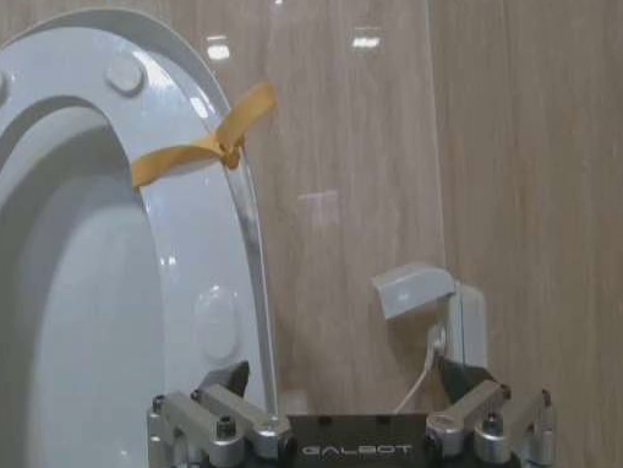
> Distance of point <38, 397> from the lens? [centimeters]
39.5 centimeters
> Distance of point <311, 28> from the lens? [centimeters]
69.3 centimeters
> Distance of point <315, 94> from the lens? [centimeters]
68.6 centimeters
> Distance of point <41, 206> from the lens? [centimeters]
39.5 centimeters
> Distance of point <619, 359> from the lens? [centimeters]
31.3 centimeters
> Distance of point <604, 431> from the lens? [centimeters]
33.7 centimeters
